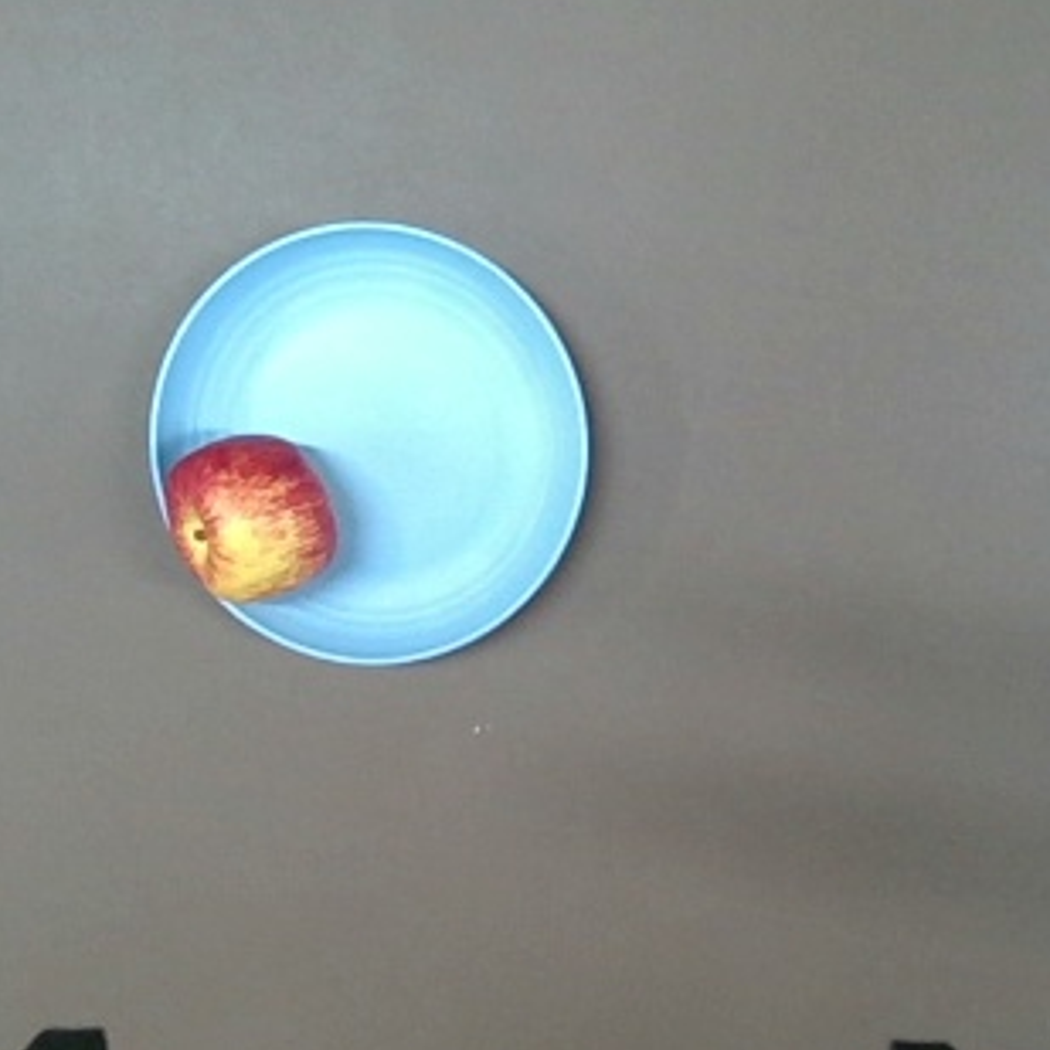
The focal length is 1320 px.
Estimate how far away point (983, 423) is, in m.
0.608
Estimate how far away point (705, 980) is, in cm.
65.2
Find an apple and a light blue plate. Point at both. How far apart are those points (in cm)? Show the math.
Apple: at (249, 511), depth ≈ 55.9 cm
Light blue plate: at (378, 348), depth ≈ 60.1 cm
Offset in the image plane ≈ 9.2 cm
Depth offset = 60.1 - 55.9 = 4.2 cm
Distance = sqrt(offset in the image plane^2 + depth offset^2) = sqrt(9.2^2 + 4.2^2) = 10.1 cm
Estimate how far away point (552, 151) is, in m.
0.592
